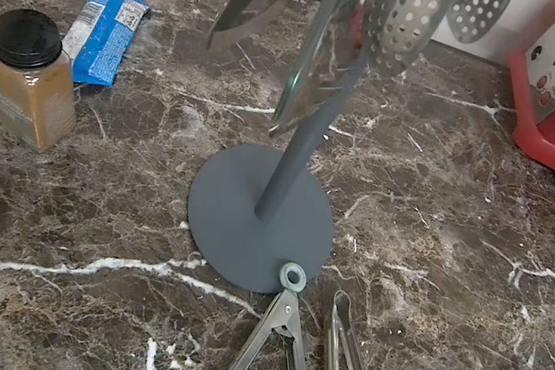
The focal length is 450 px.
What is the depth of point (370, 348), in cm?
38.1
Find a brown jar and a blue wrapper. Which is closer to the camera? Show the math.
Brown jar: at (28, 61), depth: about 30.4 cm
Blue wrapper: at (95, 42), depth: about 43.8 cm
Depths: 30.4 < 43.8
Closer to the camera: brown jar
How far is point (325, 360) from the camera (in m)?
0.35
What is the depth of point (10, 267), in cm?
32.4
